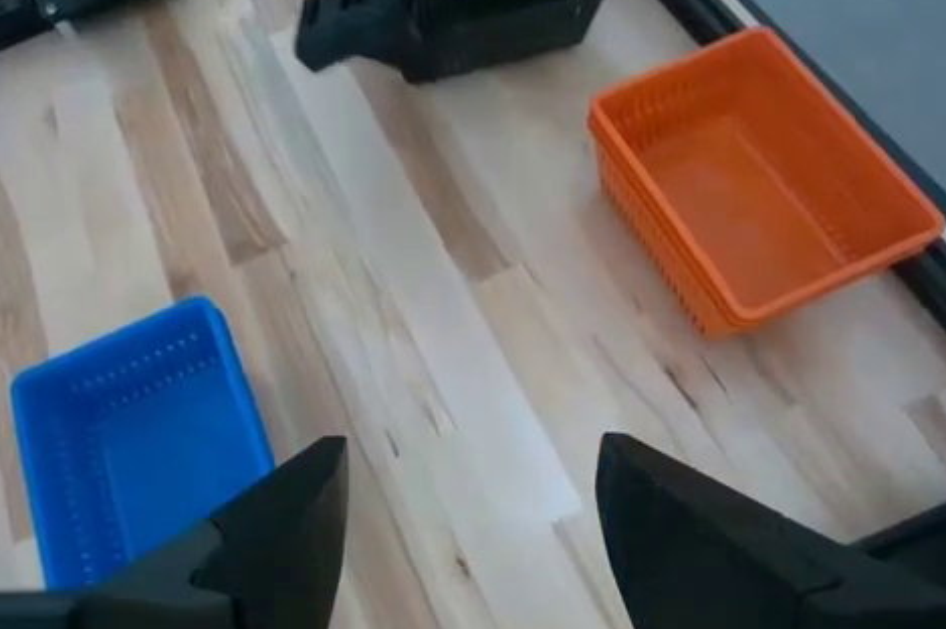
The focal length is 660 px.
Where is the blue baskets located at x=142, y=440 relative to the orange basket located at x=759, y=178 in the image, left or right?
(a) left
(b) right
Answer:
a
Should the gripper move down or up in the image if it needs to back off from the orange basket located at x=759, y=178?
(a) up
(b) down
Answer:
b
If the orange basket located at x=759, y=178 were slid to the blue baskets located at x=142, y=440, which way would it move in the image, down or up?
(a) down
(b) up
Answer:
a
